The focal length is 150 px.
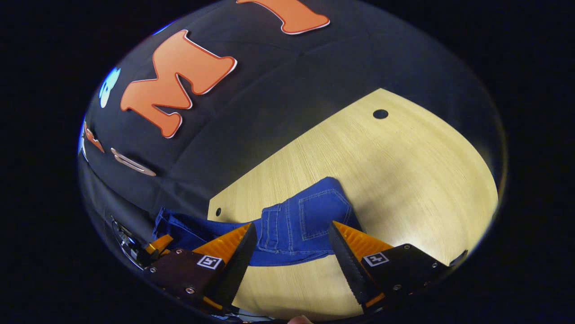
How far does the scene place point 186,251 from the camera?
0.214ft

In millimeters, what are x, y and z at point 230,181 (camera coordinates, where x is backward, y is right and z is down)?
(-669, -289, 90)

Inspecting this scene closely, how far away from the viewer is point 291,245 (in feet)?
0.97

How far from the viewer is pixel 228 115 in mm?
390

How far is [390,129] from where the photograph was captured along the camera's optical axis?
0.34 metres

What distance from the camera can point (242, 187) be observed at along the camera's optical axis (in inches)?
24.66

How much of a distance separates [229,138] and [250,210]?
12.15 inches

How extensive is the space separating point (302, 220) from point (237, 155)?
1.242ft

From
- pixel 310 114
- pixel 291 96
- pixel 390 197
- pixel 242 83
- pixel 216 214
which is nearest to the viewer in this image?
pixel 390 197

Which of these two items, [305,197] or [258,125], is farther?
[258,125]

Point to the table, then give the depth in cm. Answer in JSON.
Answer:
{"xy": [404, 171], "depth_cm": 25.5}

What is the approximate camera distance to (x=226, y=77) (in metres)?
0.28

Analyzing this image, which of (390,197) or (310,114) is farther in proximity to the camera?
(310,114)

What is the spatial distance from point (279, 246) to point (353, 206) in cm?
21.7

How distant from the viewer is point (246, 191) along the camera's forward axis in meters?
0.60

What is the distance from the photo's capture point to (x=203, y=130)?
399mm

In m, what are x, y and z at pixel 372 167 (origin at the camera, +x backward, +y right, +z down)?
(-0.321, 0.212, 0.006)

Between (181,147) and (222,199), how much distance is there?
0.39 metres
